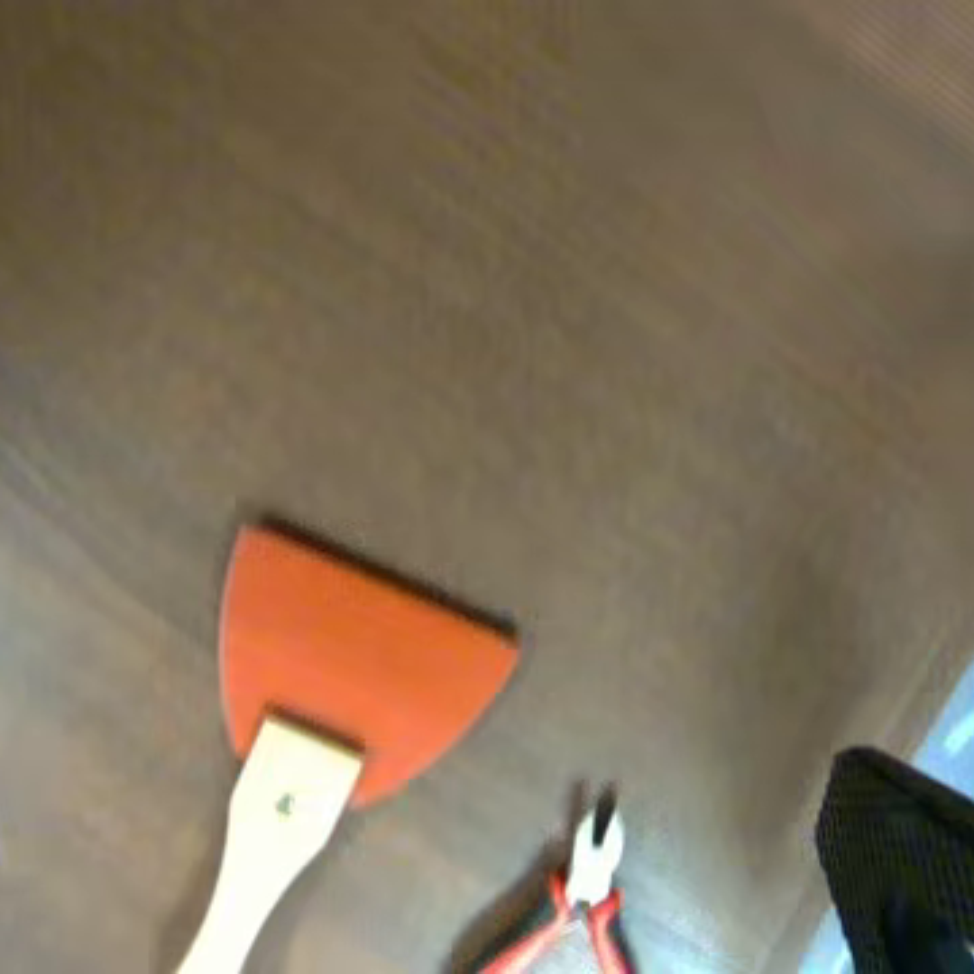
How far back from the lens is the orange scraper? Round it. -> ~28 cm
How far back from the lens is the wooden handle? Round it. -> ~28 cm
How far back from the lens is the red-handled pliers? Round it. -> ~30 cm
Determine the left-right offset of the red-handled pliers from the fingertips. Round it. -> right by 6 cm
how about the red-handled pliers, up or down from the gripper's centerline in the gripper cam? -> down
